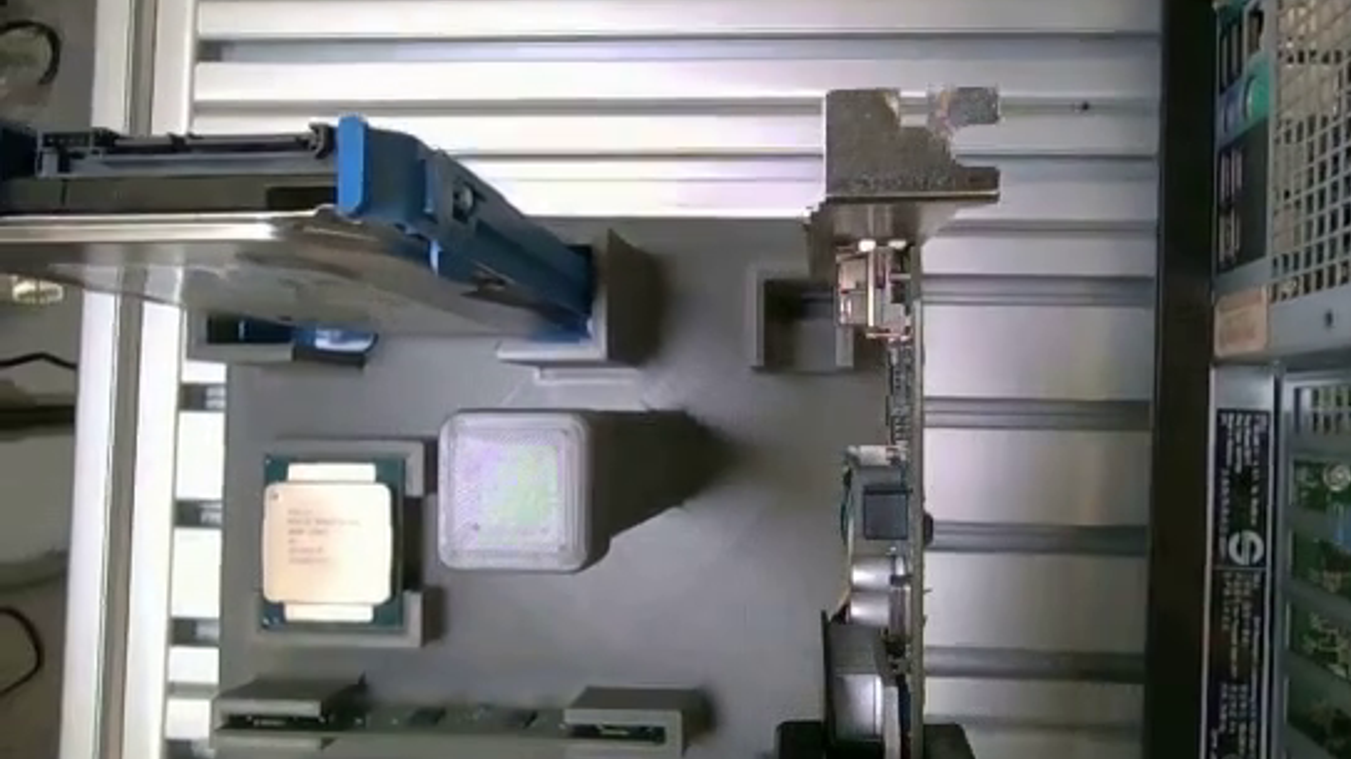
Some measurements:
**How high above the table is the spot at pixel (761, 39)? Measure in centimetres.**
It's 0 centimeters up.

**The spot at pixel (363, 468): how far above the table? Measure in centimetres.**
Its height is 2 centimeters.

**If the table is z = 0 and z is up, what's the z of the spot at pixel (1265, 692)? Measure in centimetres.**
It's 2 centimeters up.

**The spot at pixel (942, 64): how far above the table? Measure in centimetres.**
It's 0 centimeters up.

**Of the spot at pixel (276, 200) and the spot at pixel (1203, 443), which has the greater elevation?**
It's the spot at pixel (276, 200).

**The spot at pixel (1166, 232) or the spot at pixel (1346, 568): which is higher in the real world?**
It's the spot at pixel (1346, 568).

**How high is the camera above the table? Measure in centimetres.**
It's 31 centimeters up.

